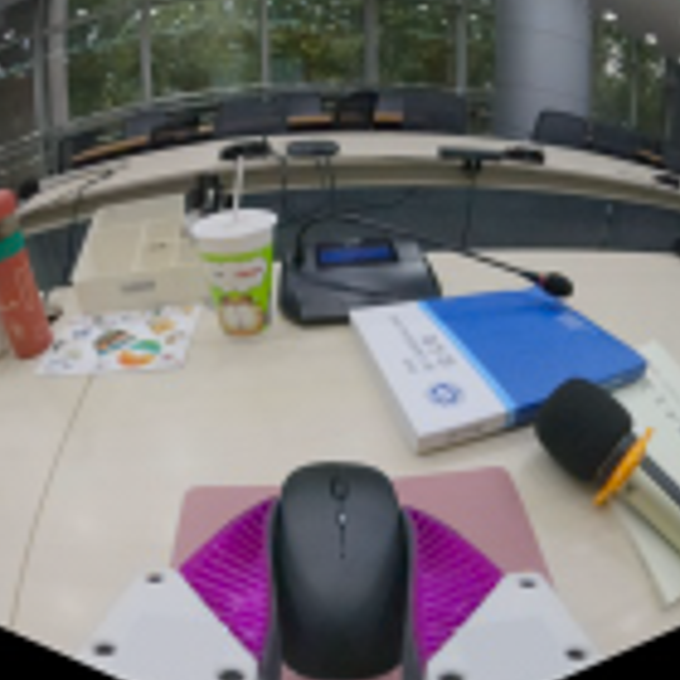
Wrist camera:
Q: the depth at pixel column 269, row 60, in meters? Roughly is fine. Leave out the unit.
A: 4.2
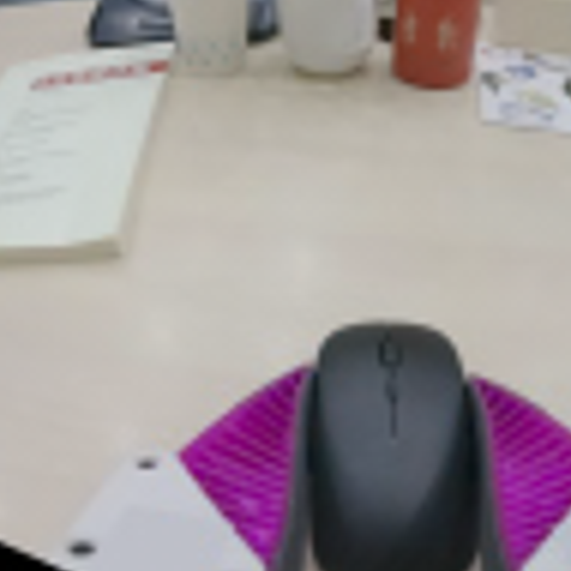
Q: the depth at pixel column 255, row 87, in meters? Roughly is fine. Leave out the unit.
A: 0.4
